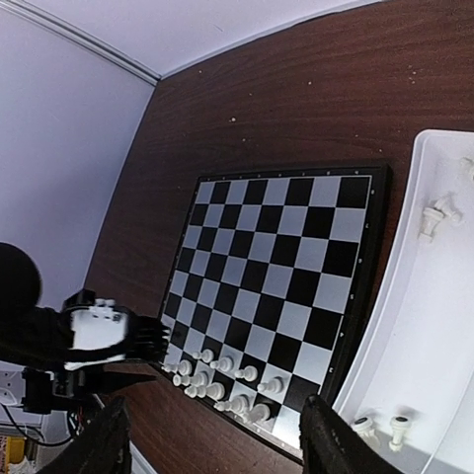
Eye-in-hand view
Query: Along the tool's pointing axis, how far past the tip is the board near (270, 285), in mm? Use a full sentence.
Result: In the pointing direction, the distance still to close between the jaws and the board near (270, 285) is 221 millimeters.
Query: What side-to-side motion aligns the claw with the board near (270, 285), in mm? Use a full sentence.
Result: To line the gripper up with the board near (270, 285), it needs to move 57 millimeters right.
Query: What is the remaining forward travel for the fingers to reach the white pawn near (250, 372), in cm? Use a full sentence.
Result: For the fingertips to be even with the white pawn near (250, 372), the arm must advance 16.6 centimeters.
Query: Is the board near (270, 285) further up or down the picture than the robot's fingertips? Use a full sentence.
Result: In the picture, the board near (270, 285) appears further up.
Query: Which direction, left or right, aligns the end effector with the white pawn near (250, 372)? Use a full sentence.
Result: Relative to my fingers, the white pawn near (250, 372) is on my right.
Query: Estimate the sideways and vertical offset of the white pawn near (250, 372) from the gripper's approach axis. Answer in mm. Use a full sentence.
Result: The in-plane displacement from the gripper axis to the white pawn near (250, 372) amounts to 37 millimeters right and 161 millimeters down.
